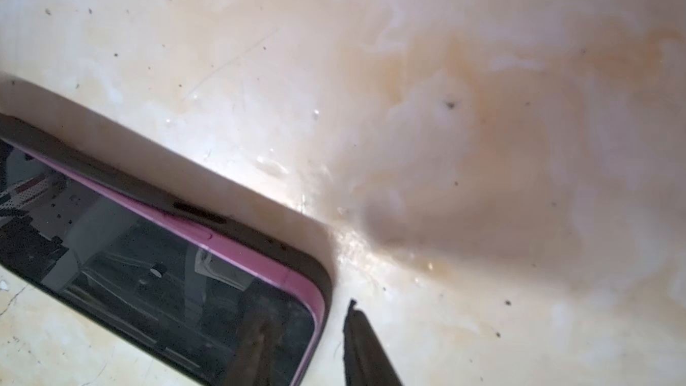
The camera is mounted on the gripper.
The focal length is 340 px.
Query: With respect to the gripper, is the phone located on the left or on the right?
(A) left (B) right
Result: (A) left
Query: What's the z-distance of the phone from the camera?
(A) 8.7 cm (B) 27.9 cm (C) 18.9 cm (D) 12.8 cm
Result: (D) 12.8 cm
